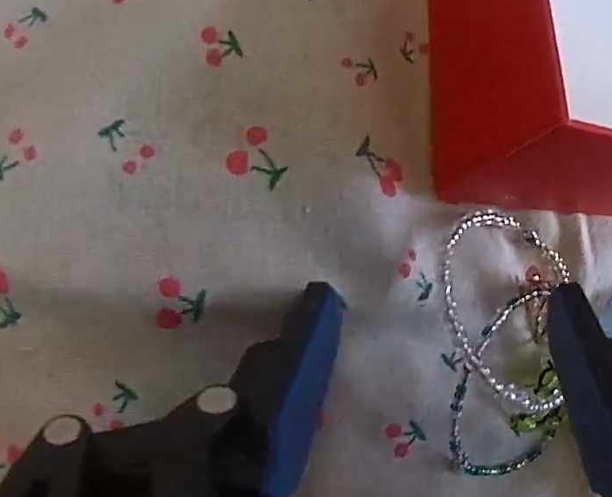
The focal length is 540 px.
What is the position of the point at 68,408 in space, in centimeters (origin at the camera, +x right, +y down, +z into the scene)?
(-5.9, 4.0, 11.9)

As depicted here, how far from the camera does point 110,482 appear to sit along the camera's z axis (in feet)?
0.257

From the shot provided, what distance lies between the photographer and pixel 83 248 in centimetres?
11.9

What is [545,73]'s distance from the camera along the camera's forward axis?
10.1 cm

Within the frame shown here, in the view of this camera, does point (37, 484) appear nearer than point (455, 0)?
Yes

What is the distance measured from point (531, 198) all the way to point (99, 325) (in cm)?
12.3

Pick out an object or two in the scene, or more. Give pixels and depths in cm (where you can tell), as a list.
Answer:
- bedspread (71, 7): 12.7 cm
- open red box (507, 85): 11.5 cm
- clear beaded bracelet (463, 302)

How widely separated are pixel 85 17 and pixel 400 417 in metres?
0.135

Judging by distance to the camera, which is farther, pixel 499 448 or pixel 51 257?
pixel 499 448

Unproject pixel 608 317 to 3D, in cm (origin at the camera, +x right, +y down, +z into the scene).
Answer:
(10.2, 2.7, 16.3)

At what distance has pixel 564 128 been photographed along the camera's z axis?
0.325ft

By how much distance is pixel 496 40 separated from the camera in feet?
0.396

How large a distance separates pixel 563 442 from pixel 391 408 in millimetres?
63

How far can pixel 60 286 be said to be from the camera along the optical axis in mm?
118

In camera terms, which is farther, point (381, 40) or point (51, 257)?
point (381, 40)

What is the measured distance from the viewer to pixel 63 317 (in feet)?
0.391

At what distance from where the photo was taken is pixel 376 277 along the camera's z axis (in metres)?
0.139
